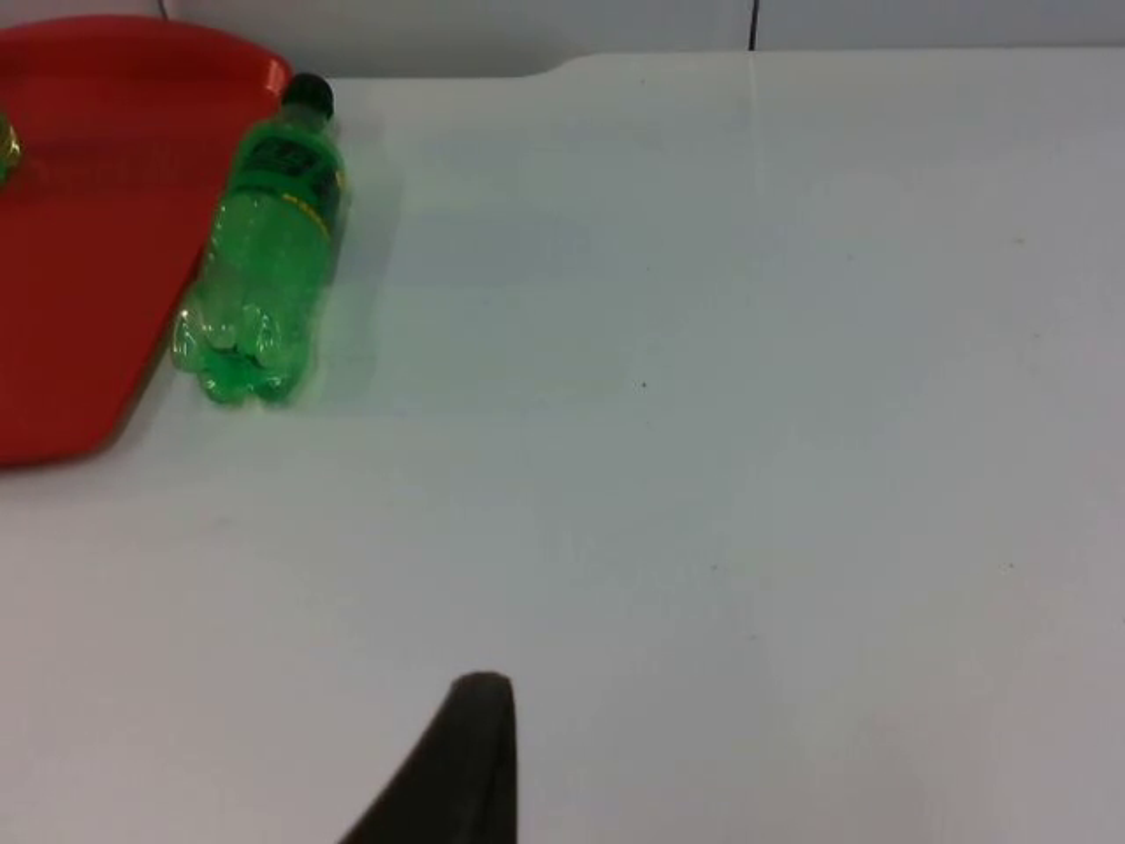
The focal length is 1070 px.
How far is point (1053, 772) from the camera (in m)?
0.40
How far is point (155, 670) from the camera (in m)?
0.44
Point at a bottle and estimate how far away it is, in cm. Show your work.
Position in the image: (248, 312)
Endpoints: (214, 226), (332, 254)
Span in the image = √((332 - 214)² + (254 - 226)²) = 121 px
Actual span ≈ 6.1 cm
Distance from the camera = focal length · actual span / span in the image = 1070 · 6.1 / 121 = 53.9 cm
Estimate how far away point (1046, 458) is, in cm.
49.7
